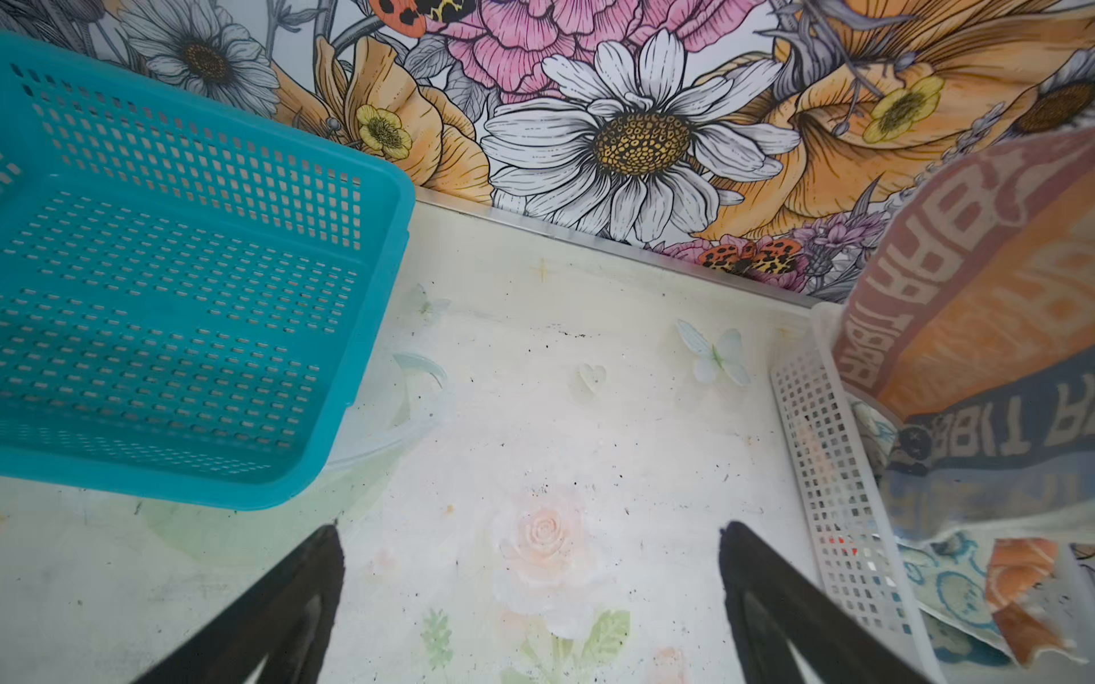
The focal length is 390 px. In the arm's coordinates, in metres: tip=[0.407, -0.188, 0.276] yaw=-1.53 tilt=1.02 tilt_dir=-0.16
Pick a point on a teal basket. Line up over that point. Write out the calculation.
Teal basket: at (203, 238)
Where the gripper would land: (428, 562)
Error right in the image ≈ -0.236 m
Error up in the image ≈ 0.248 m
Image right, in the arm's axes = (cos(yaw), sin(yaw)) = (cos(-1.53), sin(-1.53)) = (0.041, -0.999)
Image up, in the arm's axes = (-sin(yaw), cos(yaw)) = (0.999, 0.041)
Move = error right × image right + error up × image up = -0.236 × (0.041, -0.999) + 0.248 × (0.999, 0.041) = (0.238, 0.246) m
Goal = tip + move = (0.407, -0.188) + (0.238, 0.246) = (0.645, 0.058) m
Distance to move = √(0.238² + 0.246²) = 0.342 m
Already lined up (within 0.02 m)? 0.342 ≥ 0.02, so no
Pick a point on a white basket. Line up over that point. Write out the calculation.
White basket: at (861, 566)
Where the gripper would land: (428, 562)
Error right in the image ≈ 0.389 m
Error up in the image ≈ -0.006 m
Image right, in the arm's axes = (cos(yaw), sin(yaw)) = (cos(-1.53), sin(-1.53)) = (0.041, -0.999)
Image up, in the arm's axes = (-sin(yaw), cos(yaw)) = (0.999, 0.041)
Move = error right × image right + error up × image up = 0.389 × (0.041, -0.999) + (-0.006) × (0.999, 0.041) = (0.010, -0.389) m
Goal = tip + move = (0.407, -0.188) + (0.010, -0.389) = (0.417, -0.577) m
Distance to move = √(0.010² + (-0.389)²) = 0.389 m
Already lined up (within 0.02 m)? 0.389 ≥ 0.02, so no
